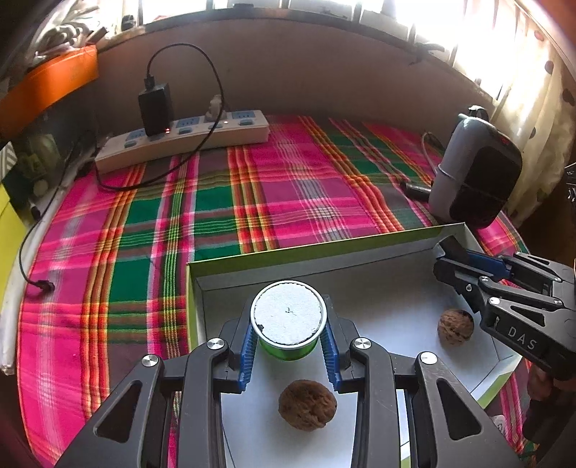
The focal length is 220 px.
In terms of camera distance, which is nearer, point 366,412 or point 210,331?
point 366,412

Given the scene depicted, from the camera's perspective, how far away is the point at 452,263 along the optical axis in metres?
0.130

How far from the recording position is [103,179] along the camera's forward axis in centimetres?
21.3

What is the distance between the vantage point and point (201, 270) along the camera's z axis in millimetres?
122

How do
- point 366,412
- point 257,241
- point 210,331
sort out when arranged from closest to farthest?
1. point 366,412
2. point 210,331
3. point 257,241

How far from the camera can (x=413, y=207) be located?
229 mm

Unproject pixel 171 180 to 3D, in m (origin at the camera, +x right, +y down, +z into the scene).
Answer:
(-0.130, -0.071, 0.217)

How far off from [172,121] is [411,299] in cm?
36.1

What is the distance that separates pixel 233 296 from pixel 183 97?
388 millimetres

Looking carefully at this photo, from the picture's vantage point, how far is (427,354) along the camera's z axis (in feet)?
0.209

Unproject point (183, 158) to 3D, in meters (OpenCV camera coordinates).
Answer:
(-0.132, -0.110, 0.244)

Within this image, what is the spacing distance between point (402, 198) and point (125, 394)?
28.8cm

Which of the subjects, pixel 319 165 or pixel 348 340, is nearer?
pixel 348 340

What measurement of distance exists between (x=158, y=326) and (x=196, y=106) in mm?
390

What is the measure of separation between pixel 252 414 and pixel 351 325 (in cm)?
7.8

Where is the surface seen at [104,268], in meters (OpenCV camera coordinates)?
(-0.155, 0.020, 0.140)

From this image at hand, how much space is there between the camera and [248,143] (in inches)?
10.72

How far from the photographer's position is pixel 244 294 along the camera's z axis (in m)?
0.143

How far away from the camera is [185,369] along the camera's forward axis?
0.218 feet

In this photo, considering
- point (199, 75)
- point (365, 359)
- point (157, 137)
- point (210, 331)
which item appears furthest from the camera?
point (199, 75)

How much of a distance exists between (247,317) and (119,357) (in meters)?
0.105

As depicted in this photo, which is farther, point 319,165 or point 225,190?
point 319,165

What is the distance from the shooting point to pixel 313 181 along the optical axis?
232mm
